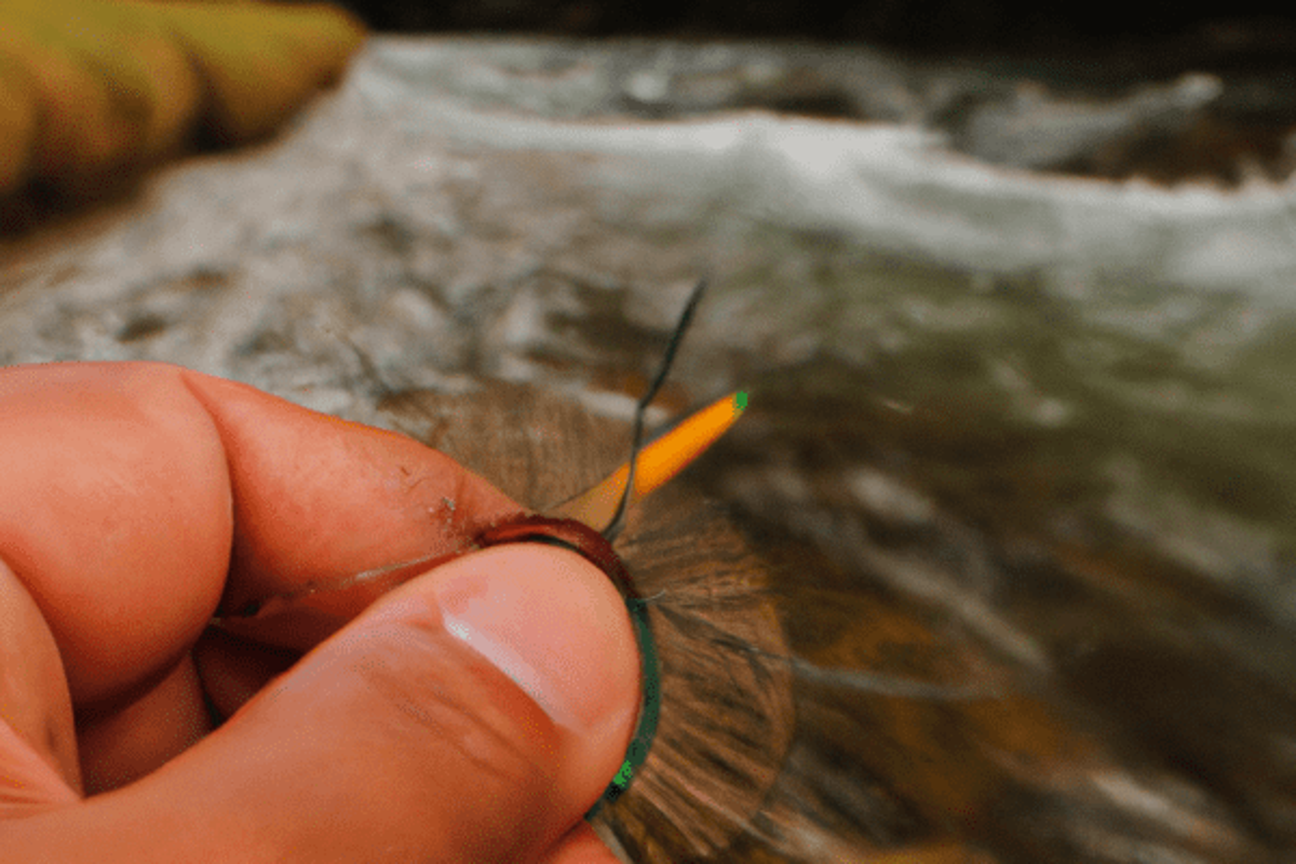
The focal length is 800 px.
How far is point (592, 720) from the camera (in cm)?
5.1
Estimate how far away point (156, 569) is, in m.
0.054
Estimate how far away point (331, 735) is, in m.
0.044
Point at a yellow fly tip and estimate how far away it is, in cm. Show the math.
Position in the image: (659, 461)
Edges: (569, 517), (746, 398)
Apparent size = √((746 - 569)² + (517 - 398)²) = 213 px
Actual size ≈ 1.8 cm
Depth = focal length × actual size / apparent size = 800 × 1.8 / 213 = 6.8 cm
